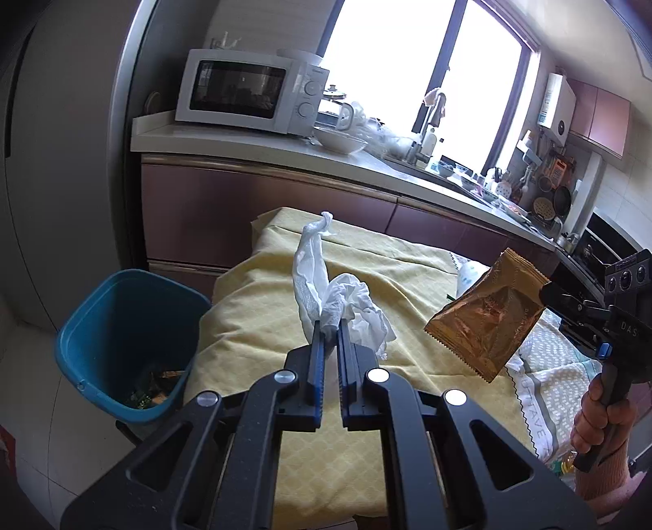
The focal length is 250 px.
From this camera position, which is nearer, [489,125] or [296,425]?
[296,425]

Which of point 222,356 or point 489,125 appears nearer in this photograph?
point 222,356

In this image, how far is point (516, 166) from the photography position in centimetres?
132.5

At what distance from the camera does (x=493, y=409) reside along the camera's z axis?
0.683ft

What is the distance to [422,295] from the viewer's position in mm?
359

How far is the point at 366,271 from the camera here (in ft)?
1.097

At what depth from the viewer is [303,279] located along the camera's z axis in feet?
0.389

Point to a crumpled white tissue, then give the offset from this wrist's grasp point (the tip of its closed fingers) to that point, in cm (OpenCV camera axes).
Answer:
[346, 301], offset (1.0, -1.5, -0.4)

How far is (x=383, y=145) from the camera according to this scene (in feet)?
3.429

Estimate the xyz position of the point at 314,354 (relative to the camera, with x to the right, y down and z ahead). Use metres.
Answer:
(-0.005, 0.034, 0.090)

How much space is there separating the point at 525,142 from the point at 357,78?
4.041 feet

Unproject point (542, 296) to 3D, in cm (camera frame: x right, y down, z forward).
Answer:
(16.8, 2.5, 14.2)

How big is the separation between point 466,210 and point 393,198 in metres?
0.312

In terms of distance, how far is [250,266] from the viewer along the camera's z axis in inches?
11.56

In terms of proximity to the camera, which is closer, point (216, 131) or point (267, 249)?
point (267, 249)

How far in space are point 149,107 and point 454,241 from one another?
1085 mm

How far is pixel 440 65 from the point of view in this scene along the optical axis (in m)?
0.992

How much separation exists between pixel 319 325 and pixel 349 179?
588 millimetres

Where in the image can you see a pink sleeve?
[607, 477]
